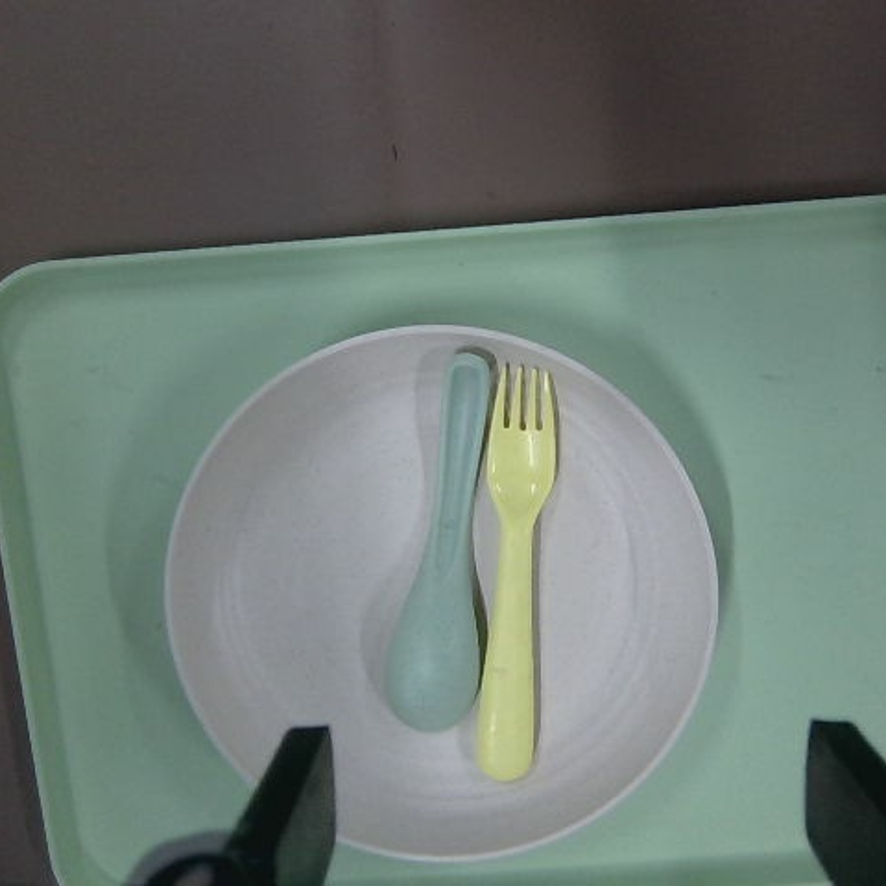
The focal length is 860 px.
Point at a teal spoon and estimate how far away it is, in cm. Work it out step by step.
Location: (434, 654)
Edges: (430, 730), (443, 389)
Apparent size = sqrt((443 - 430)^2 + (730 - 389)^2) = 341 px
Actual size ≈ 13.3 cm
Distance = focal length * actual size / apparent size = 860 * 13.3 / 341 = 33.5 cm
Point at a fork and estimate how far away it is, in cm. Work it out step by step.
Location: (521, 447)
Edges: (509, 780), (524, 391)
Apparent size = sqrt((524 - 509)^2 + (780 - 391)^2) = 389 px
Actual size ≈ 15.0 cm
Distance = focal length * actual size / apparent size = 860 * 15.0 / 389 = 33.2 cm
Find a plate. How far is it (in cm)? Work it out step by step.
Location: (307, 499)
Edges: (214, 441), (673, 741)
Apparent size = sqrt((673 - 214)^2 + (741 - 441)^2) = 548 px
Actual size ≈ 19.7 cm
Distance = focal length * actual size / apparent size = 860 * 19.7 / 548 = 30.9 cm
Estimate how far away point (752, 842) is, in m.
0.34
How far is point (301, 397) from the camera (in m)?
0.30
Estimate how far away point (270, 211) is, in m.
0.31
